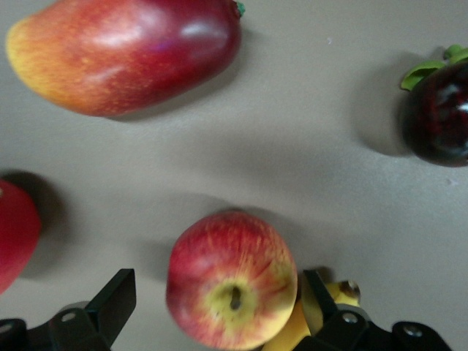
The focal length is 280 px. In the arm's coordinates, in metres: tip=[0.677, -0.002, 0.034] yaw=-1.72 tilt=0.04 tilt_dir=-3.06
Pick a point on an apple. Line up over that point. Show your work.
Apple: at (230, 282)
Spot straight below the gripper: (218, 285)
Error right in the picture ≈ 0.008 m
Error up in the picture ≈ 0.015 m
Picture right, in the arm's axes = (cos(yaw), sin(yaw)) = (cos(-1.72), sin(-1.72)) = (-0.149, -0.989)
Picture up, in the arm's axes = (-sin(yaw), cos(yaw)) = (0.989, -0.149)
Move = error right * picture right + error up * picture up = 0.008 * (-0.149, -0.989) + 0.015 * (0.989, -0.149) = (0.014, -0.010) m
Goal = tip + move = (0.677, -0.002) + (0.014, -0.010) = (0.691, -0.012) m
Length of the move = sqrt(0.014^2 + (-0.010)^2) = 0.017 m
Lined up before moving (within 0.02 m)? 0.017 < 0.02, so yes
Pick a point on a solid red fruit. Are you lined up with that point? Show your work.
Solid red fruit: at (14, 234)
Spot straight below the gripper: (218, 285)
Error right in the picture ≈ -0.111 m
Error up in the picture ≈ 0.034 m
Picture right, in the arm's axes = (cos(yaw), sin(yaw)) = (cos(-1.72), sin(-1.72)) = (-0.149, -0.989)
Picture up, in the arm's axes = (-sin(yaw), cos(yaw)) = (0.989, -0.149)
Move = error right * picture right + error up * picture up = -0.111 * (-0.149, -0.989) + 0.034 * (0.989, -0.149) = (0.050, 0.105) m
Goal = tip + move = (0.677, -0.002) + (0.050, 0.105) = (0.727, 0.103) m
Length of the move = sqrt(0.050^2 + 0.105^2) = 0.116 m
Lined up (within 0.02 m)? 0.116 >= 0.02, so no
